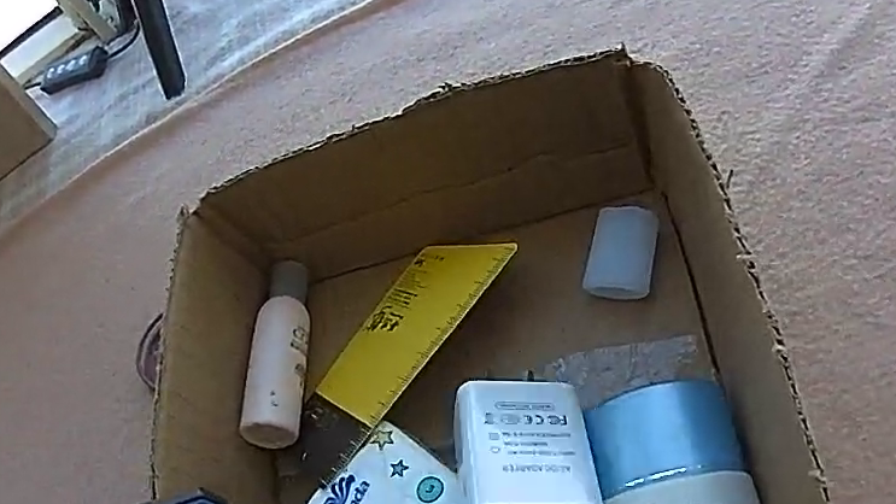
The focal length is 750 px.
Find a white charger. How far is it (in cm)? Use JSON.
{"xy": [530, 480], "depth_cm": 18.6}
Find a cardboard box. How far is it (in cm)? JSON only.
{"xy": [522, 158], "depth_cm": 24.9}
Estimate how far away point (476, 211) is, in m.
0.266
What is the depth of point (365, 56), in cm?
35.4
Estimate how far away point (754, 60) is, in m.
0.273
